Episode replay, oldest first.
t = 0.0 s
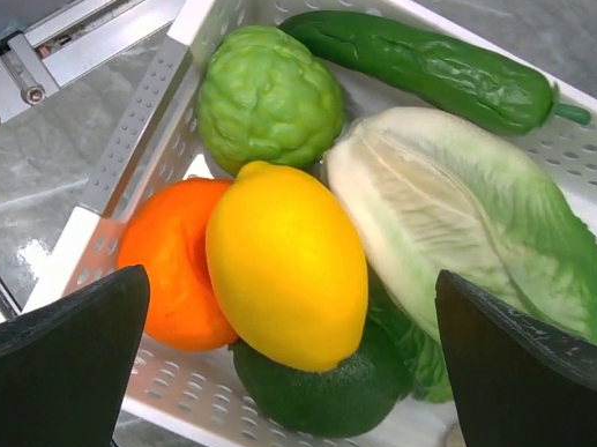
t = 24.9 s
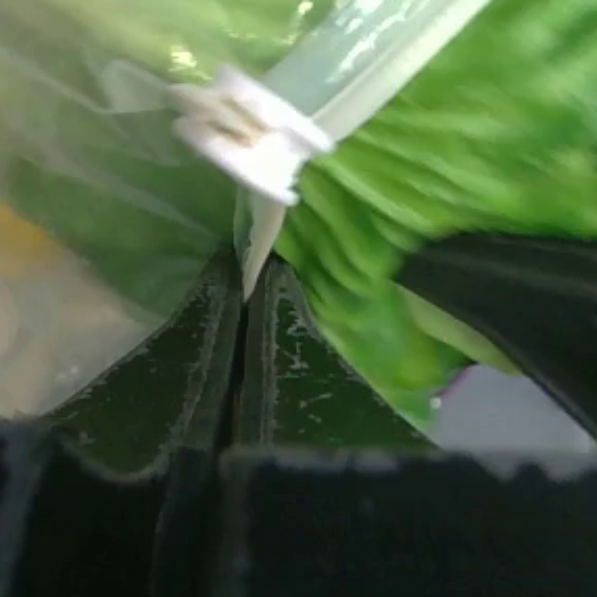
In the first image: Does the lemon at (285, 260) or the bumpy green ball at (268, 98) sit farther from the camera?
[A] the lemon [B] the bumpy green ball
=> [B]
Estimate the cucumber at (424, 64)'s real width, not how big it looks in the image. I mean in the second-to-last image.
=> 1 inch
